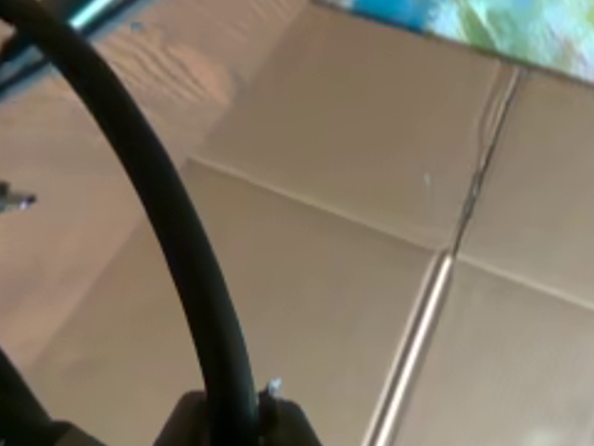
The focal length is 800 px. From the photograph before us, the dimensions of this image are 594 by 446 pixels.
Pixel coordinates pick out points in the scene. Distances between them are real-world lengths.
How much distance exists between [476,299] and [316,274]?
17.5 cm

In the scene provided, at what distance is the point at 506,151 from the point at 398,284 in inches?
7.32

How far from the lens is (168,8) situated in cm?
59.9

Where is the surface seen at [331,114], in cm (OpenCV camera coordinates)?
(3.8, -12.4, 90.5)

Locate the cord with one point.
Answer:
(163,225)

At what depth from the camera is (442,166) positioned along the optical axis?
2.906 ft

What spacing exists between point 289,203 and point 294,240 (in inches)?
1.65

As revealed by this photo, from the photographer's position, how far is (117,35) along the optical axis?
1.832 feet

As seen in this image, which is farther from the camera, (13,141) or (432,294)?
(432,294)

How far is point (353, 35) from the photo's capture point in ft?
2.967

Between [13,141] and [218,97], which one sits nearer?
[13,141]

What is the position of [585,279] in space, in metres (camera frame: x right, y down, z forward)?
(0.302, 0.058, 0.867)

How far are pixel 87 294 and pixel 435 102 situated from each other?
0.462 metres

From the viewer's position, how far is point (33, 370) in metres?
0.968

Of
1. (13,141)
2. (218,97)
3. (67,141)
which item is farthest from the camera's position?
(218,97)

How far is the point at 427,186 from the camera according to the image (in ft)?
2.913

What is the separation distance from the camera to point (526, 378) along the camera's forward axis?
34.69 inches

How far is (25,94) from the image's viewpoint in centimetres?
50.9
